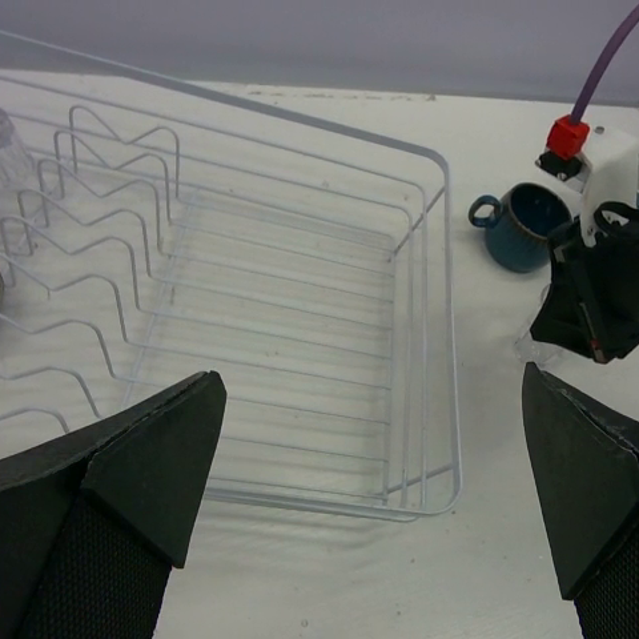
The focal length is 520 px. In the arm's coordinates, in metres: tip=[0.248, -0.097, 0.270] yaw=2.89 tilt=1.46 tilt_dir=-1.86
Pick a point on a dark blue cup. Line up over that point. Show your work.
Dark blue cup: pixel (522, 238)
Spot straight below the gripper: (276, 569)
Error right in the picture: about 0.199 m
Error up in the picture: about 0.300 m
Picture right, in the arm's axes = (cos(yaw), sin(yaw)) = (cos(2.89), sin(2.89)) = (-0.969, 0.249)
Picture up, in the arm's axes = (-sin(yaw), cos(yaw)) = (-0.249, -0.969)
Move = error right * picture right + error up * picture up = 0.199 * (-0.969, 0.249) + 0.300 * (-0.249, -0.969) = (-0.268, -0.241) m
New position = tip + move = (0.248, -0.097) + (-0.268, -0.241) = (-0.020, -0.338) m
Distance to move = sqrt((-0.268)^2 + (-0.241)^2) = 0.360 m
Already lined up (within 0.02 m)? 0.360 >= 0.02, so no
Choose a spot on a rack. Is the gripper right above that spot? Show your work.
Rack: pixel (258, 242)
Spot straight below the gripper: (276, 569)
Error right in the picture: about -0.051 m
Error up in the picture: about 0.274 m
Picture right, in the arm's axes = (cos(yaw), sin(yaw)) = (cos(2.89), sin(2.89)) = (-0.969, 0.249)
Picture up, in the arm's axes = (-sin(yaw), cos(yaw)) = (-0.249, -0.969)
Move = error right * picture right + error up * picture up = -0.051 * (-0.969, 0.249) + 0.274 * (-0.249, -0.969) = (-0.019, -0.278) m
New position = tip + move = (0.248, -0.097) + (-0.019, -0.278) = (0.229, -0.375) m
Distance to move = sqrt((-0.019)^2 + (-0.278)^2) = 0.279 m
Lined up (within 0.02 m)? 0.279 >= 0.02, so no
